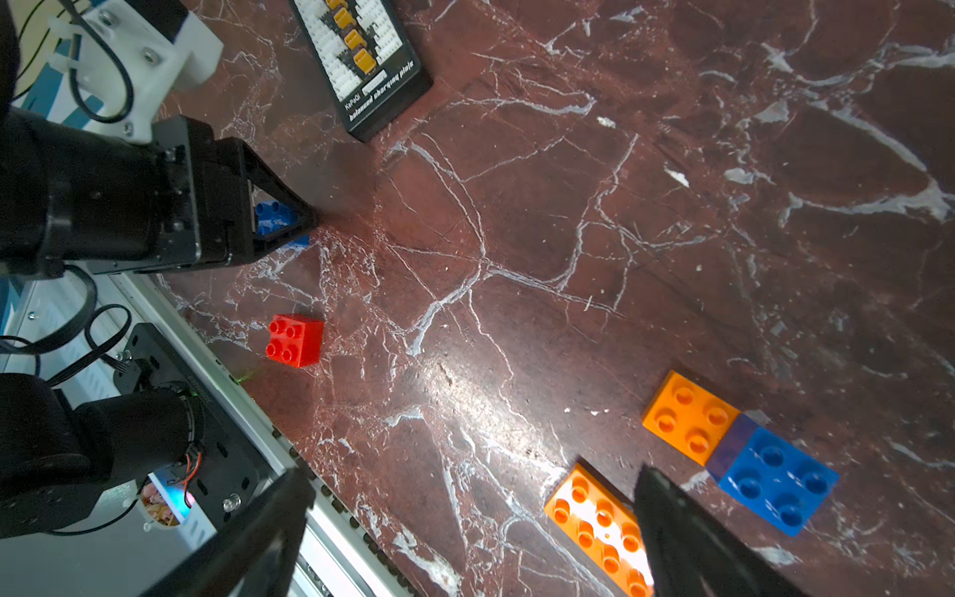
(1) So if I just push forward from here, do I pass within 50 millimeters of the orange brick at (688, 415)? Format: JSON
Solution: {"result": false}
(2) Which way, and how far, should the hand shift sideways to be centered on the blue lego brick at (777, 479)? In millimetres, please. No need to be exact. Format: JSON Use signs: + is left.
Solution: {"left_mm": -131}
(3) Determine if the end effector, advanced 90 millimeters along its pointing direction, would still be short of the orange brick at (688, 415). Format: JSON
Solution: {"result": false}
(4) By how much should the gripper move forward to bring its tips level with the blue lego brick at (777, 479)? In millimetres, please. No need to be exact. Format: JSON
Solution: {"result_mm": 33}
